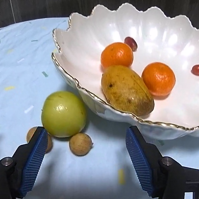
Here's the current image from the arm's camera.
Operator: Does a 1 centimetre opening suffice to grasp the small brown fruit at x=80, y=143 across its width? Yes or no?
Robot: no
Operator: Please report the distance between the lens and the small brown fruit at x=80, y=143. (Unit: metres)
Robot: ~0.149 metres
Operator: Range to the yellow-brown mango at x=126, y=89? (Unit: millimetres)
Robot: ~165 millimetres
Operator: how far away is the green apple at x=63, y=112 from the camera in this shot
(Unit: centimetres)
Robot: ~15.0 centimetres
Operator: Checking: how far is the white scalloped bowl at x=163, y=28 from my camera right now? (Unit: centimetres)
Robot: ~28.9 centimetres
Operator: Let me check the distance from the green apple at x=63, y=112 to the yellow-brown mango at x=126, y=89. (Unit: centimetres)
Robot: ~6.8 centimetres
